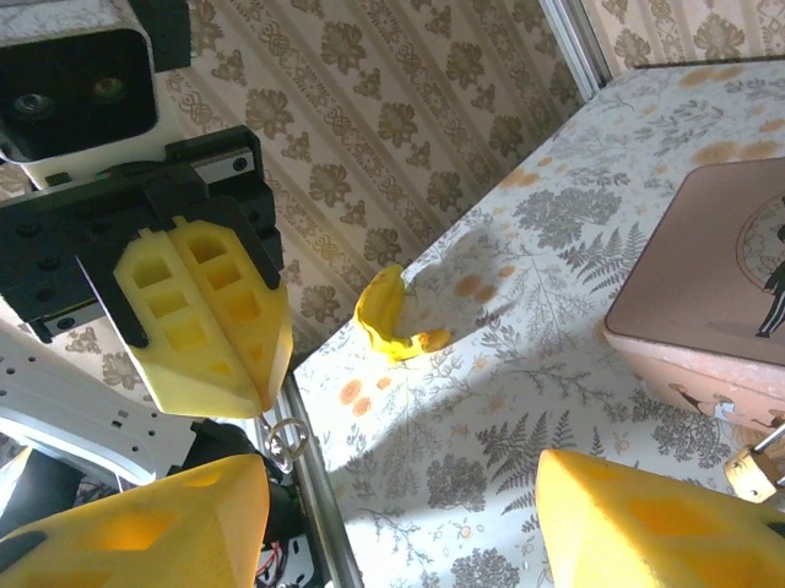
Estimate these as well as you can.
How far away from the fingertips is the box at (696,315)? (Unit: cm) A rough figure will do. Leave out the unit.

28

How far away from the fingertips is the padlock? (Unit: cm) A rough figure will do. Leave out the unit.

29

